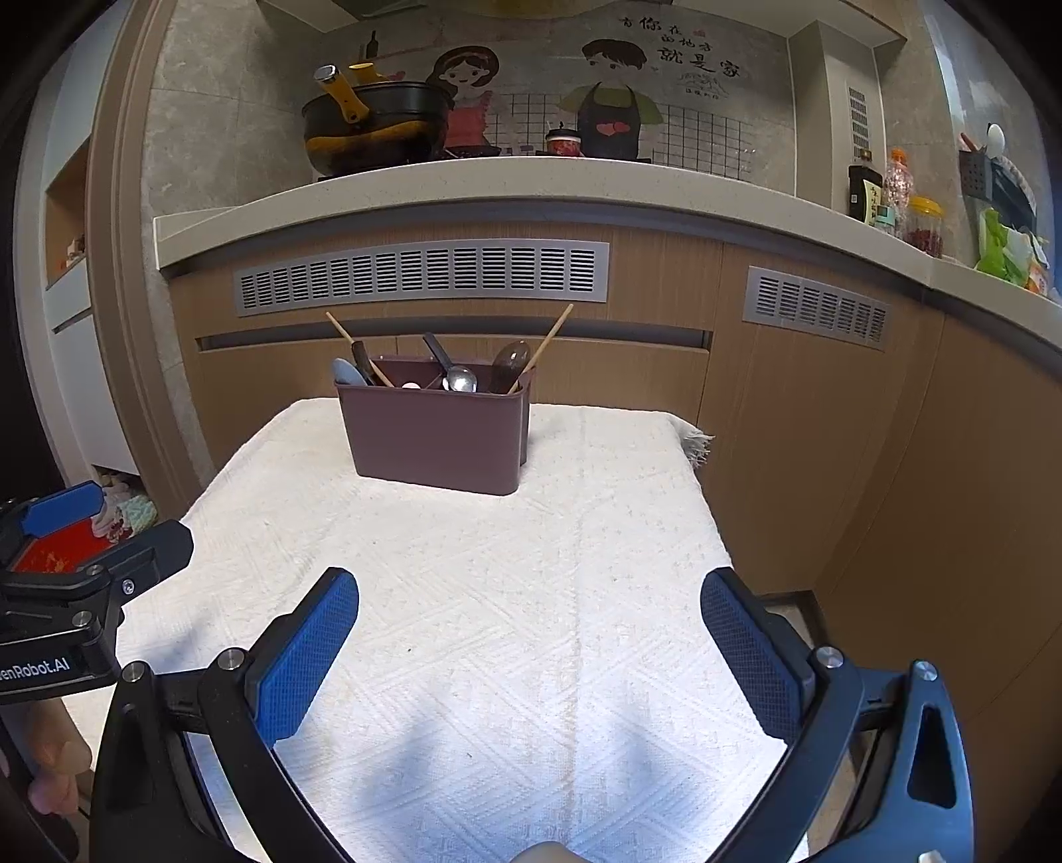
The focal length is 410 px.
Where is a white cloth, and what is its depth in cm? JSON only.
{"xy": [529, 678], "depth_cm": 22.6}
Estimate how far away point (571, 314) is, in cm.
51.0
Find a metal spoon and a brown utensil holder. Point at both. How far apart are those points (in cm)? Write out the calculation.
Metal spoon: pixel (458, 379), depth: about 39.4 cm
Brown utensil holder: pixel (462, 441), depth: about 36.7 cm
Difference in the image plane: about 6.3 cm
Depth difference = 39.4 - 36.7 = 2.7 cm
Total distance = sqrt(difference in the image plane^2 + depth difference^2) = sqrt(6.3^2 + 2.7^2) = 6.9 cm
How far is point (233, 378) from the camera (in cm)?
59.9
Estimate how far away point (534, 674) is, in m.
0.228
